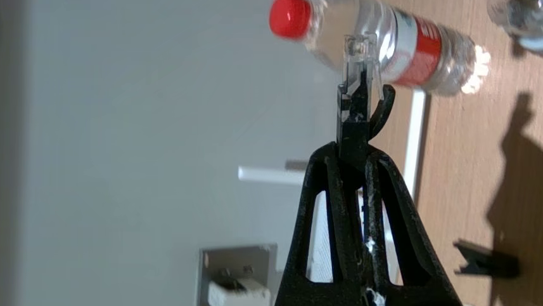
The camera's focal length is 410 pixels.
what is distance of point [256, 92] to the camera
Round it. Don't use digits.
Fifty-two centimetres.

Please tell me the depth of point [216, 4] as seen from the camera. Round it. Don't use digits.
Forty-nine centimetres.

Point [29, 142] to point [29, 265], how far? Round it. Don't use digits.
Twelve centimetres.

